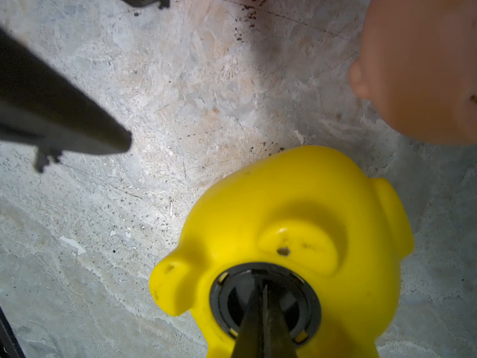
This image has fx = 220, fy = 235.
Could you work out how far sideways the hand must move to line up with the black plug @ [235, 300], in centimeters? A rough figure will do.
1 centimeter to the left.
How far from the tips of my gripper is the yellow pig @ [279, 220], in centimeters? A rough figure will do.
The fingertips are 4 centimeters from the yellow pig @ [279, 220].
